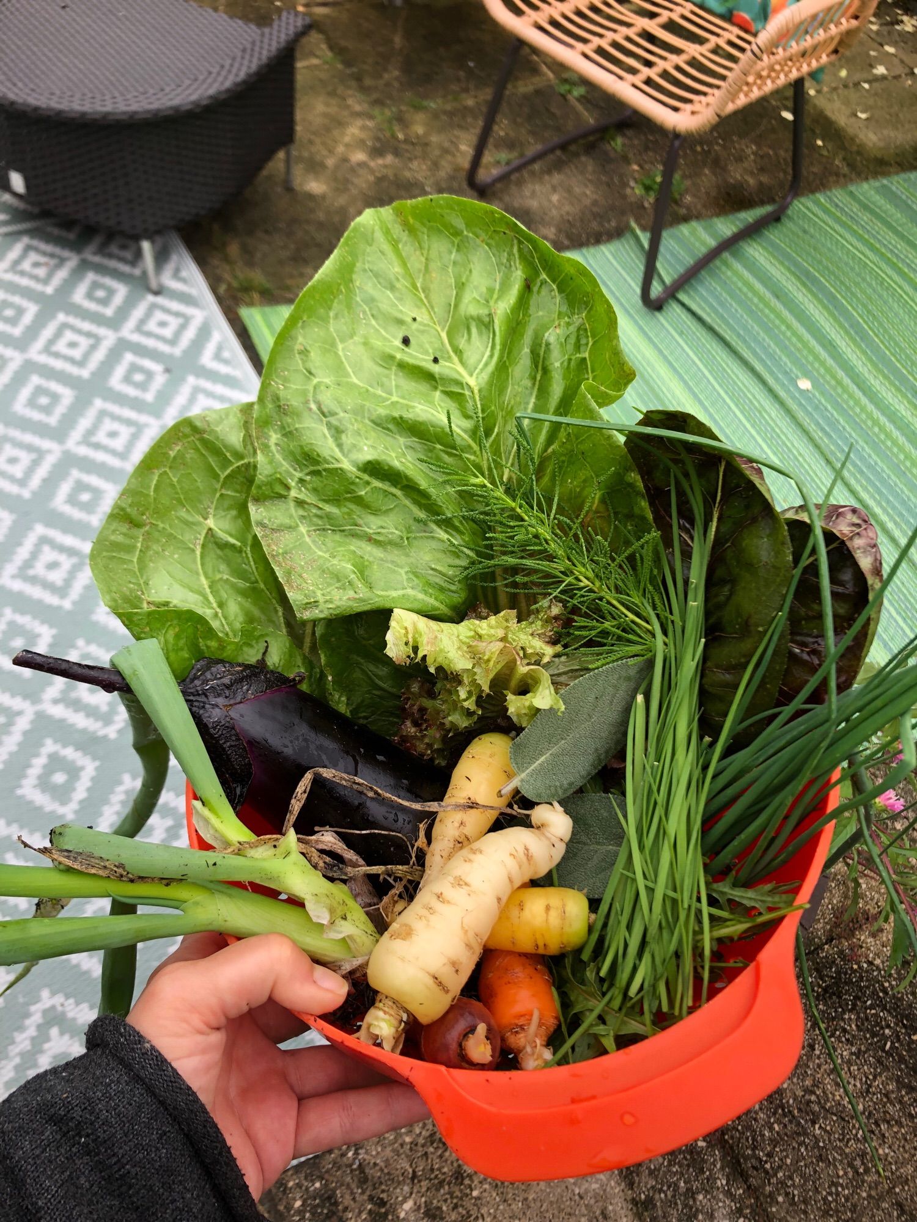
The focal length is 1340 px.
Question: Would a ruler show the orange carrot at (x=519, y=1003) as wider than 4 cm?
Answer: no

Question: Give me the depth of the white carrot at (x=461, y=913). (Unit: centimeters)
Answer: around 44.3 cm

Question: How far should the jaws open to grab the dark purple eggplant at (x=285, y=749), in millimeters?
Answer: around 48 mm

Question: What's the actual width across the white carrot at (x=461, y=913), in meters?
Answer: around 0.025 m

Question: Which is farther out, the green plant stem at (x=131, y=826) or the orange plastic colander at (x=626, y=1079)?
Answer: the green plant stem

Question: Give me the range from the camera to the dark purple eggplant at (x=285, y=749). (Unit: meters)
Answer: around 0.491 m

